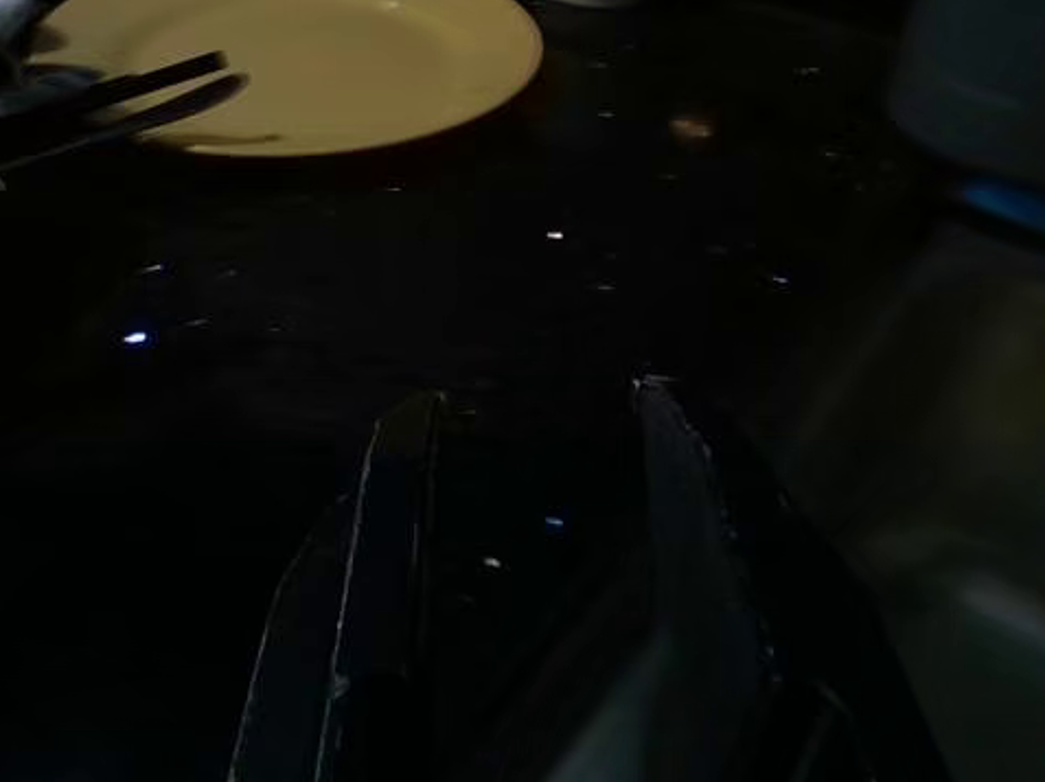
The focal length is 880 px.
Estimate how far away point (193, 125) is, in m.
0.327
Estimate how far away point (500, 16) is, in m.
0.411
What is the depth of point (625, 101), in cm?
39.1
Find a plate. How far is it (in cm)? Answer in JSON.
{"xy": [366, 49], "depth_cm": 40.7}
